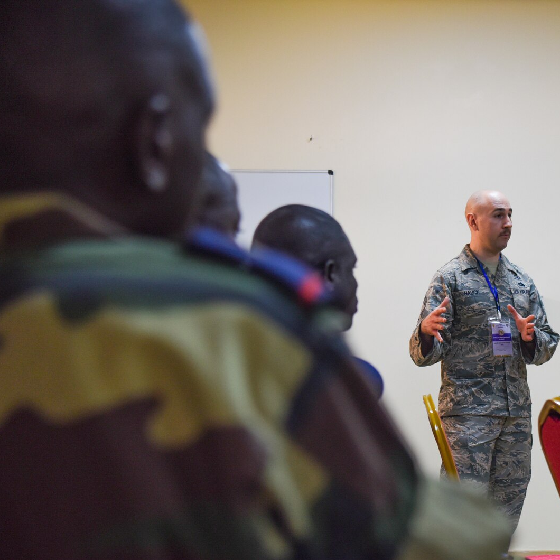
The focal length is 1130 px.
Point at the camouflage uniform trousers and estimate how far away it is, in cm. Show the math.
Location: (493, 457)
Edges: (468, 415), (519, 521)
Apparent size = √((519 − 468)² + (521 − 415)²) = 118 px
Actual size ≈ 47.1 cm
Depth = focal length × actual size / apparent size = 1130 × 47.1 / 118 = 451.0 cm
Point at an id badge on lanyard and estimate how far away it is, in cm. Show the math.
Location: (497, 322)
Edges: (478, 259), (506, 356)
Apparent size = √((506 − 478)² + (356 − 259)²) = 101 px
Actual size ≈ 40.3 cm
Depth = focal length × actual size / apparent size = 1130 × 40.3 / 101 = 450.9 cm
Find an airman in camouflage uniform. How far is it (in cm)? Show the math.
Location: (479, 373)
Edges: (476, 195), (514, 525)
Apparent size = √((514 − 476)² + (525 − 195)²) = 332 px
Actual size ≈ 133.8 cm
Depth = focal length × actual size / apparent size = 1130 × 133.8 / 332 = 455.4 cm
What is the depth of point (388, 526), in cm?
159.4
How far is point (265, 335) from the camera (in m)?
1.596
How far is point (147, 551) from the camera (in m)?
1.570
